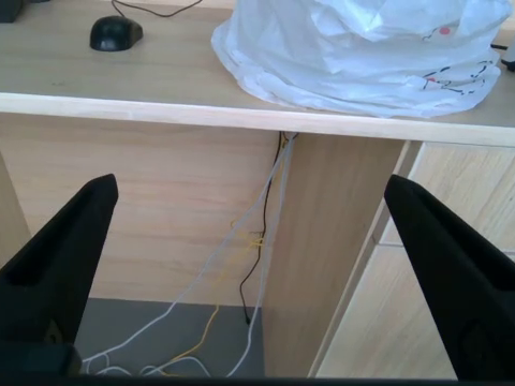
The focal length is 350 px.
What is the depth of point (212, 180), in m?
0.874
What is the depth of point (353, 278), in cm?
42.5
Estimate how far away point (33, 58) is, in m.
0.375
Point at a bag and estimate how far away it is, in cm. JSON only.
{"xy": [369, 48], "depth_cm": 23.8}
